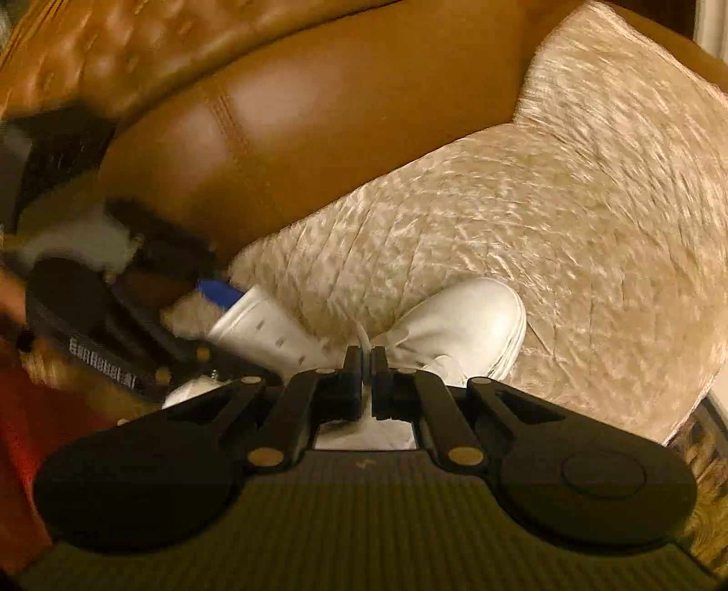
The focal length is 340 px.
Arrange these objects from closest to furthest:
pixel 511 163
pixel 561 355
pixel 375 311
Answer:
pixel 561 355
pixel 375 311
pixel 511 163

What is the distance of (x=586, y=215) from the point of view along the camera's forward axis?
1.284 feet

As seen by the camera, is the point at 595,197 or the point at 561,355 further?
the point at 595,197

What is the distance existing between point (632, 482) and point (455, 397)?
53 millimetres

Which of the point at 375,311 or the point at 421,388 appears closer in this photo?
the point at 421,388

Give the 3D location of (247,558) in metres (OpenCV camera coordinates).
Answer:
(-0.017, 0.037, 0.034)

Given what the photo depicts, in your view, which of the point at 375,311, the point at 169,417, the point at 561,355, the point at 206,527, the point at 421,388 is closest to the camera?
the point at 206,527

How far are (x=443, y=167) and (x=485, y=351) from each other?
33.0 cm

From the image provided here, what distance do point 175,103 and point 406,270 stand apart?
15.78 inches

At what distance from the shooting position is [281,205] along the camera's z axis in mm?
478

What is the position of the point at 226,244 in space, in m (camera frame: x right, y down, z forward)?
(-0.213, -0.069, 0.477)

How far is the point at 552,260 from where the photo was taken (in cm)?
36.9

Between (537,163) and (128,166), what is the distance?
623mm

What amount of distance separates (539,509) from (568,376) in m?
0.315

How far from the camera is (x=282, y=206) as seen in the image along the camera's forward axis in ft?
1.572

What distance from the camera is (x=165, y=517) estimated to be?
0.038 metres

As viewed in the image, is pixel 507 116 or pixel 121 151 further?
pixel 507 116

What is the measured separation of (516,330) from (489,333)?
0.038 meters

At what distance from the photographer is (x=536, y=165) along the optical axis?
0.461 meters

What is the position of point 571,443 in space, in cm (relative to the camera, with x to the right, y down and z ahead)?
(4.2, 3.2, 5.6)

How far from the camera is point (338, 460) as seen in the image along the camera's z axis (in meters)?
0.058

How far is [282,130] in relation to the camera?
430 millimetres

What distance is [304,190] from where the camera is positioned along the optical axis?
47.9cm
